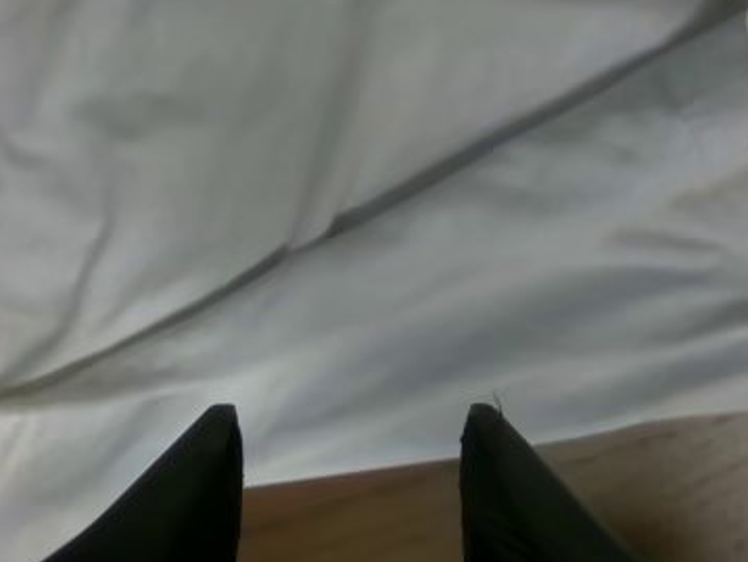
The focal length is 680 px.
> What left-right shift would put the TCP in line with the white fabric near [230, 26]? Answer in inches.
Left 1.8 in.
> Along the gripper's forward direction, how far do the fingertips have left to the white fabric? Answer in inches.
6.9 in.
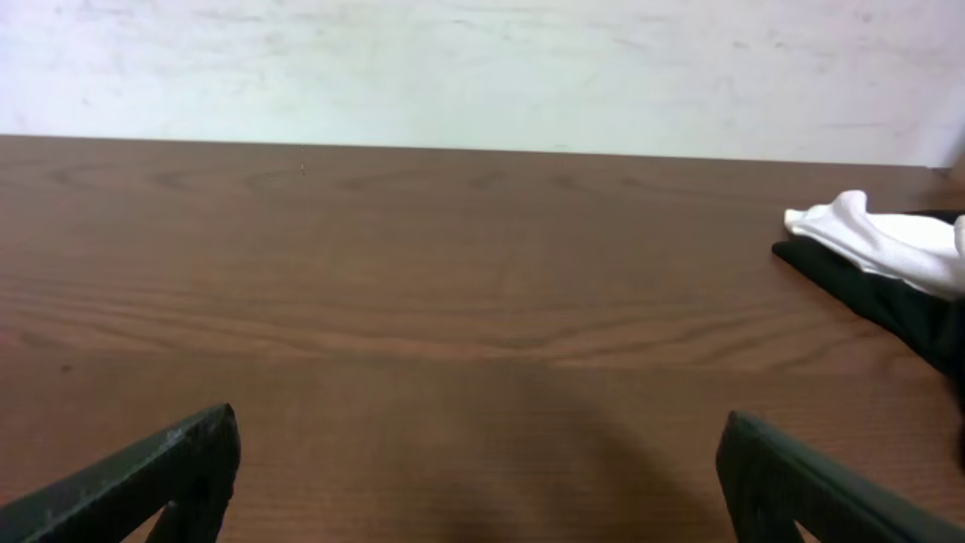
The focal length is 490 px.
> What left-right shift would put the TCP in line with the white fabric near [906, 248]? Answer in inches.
Right 12.6 in.
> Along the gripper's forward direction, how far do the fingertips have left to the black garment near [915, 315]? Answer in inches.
9.0 in.
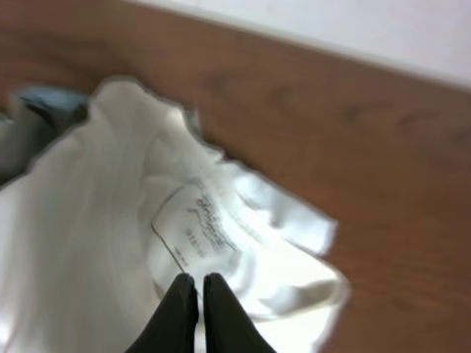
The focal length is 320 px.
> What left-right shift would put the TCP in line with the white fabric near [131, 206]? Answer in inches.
Left 1.7 in.
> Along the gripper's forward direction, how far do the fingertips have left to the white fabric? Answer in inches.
4.0 in.
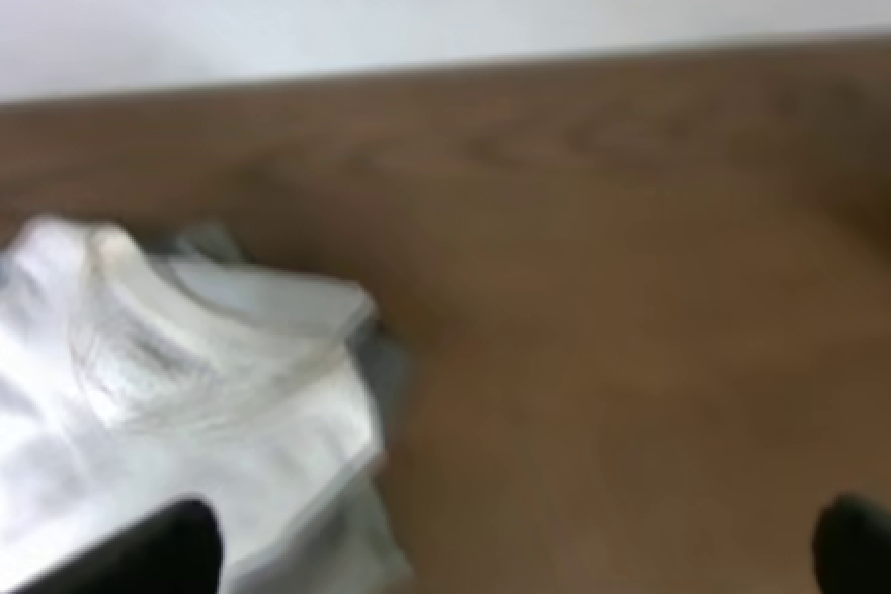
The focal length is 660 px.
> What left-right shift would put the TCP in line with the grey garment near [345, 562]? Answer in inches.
Left 4.2 in.
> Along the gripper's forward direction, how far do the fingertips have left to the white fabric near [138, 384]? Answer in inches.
8.5 in.
